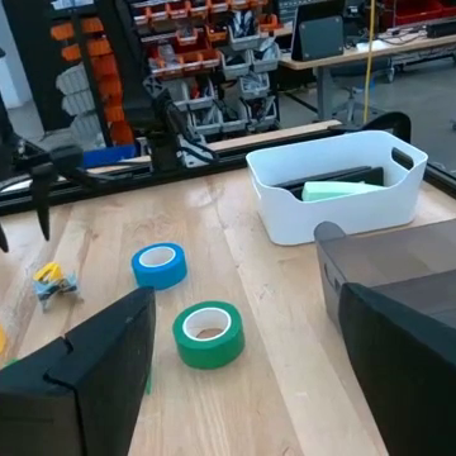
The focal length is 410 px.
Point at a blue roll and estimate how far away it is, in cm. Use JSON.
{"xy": [158, 260], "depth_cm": 47.6}
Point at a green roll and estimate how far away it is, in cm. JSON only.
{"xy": [209, 335], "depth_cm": 35.5}
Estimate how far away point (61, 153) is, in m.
0.432
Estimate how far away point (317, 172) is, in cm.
58.8
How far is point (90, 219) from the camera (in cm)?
65.3
